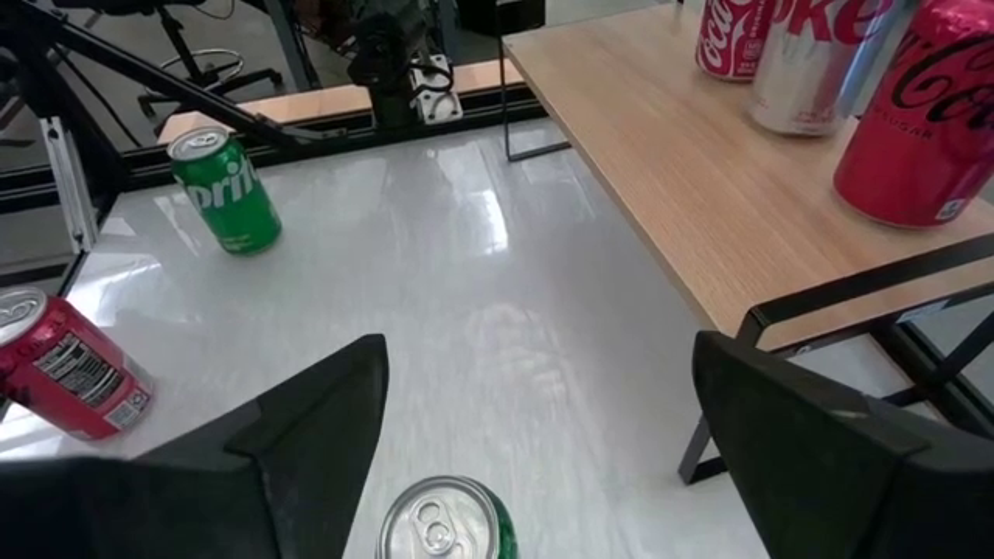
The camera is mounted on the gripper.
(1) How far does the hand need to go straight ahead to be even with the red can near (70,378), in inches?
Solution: 8.2in
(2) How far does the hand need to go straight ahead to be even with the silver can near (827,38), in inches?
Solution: 9.4in
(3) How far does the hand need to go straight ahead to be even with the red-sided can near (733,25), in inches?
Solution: 13.0in
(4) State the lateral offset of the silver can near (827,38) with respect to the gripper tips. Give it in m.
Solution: Right by 0.190m
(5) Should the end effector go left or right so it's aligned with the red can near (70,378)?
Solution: Left
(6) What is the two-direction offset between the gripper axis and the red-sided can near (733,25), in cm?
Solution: Right by 17.2cm and up by 10.4cm
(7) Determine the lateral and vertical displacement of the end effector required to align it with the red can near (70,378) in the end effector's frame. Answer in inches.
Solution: Left by 12.2in and down by 5.2in
